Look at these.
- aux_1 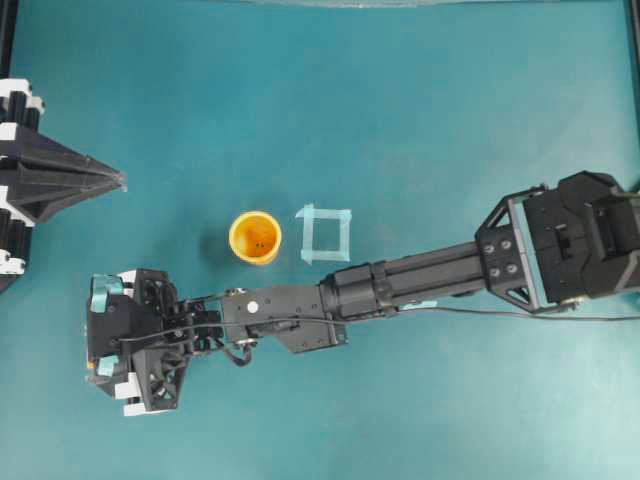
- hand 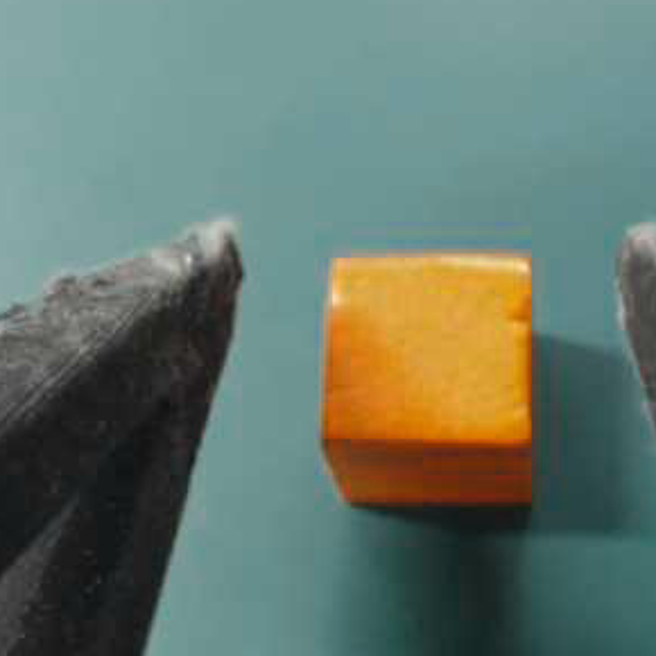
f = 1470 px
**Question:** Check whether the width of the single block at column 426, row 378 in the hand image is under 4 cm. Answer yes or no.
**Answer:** Yes

